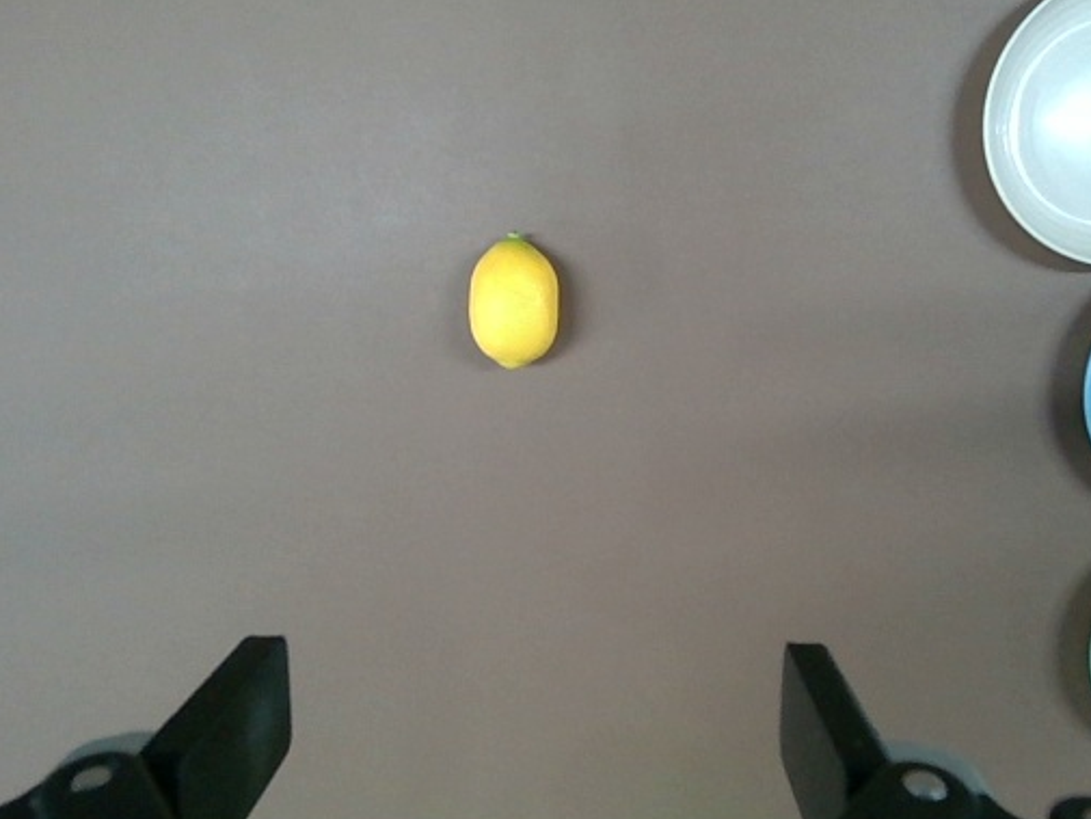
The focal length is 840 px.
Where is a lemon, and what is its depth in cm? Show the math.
Position in the image: (513, 292)
Opposite edges: (514, 234), (514, 368)
Apparent size = 368 - 234 = 134 px
Actual size ≈ 9.3 cm
Distance from the camera = focal length · actual size / apparent size = 840 · 9.3 / 134 = 58.3 cm
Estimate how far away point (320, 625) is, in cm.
66.6
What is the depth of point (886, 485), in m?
0.621
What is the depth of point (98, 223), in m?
0.628
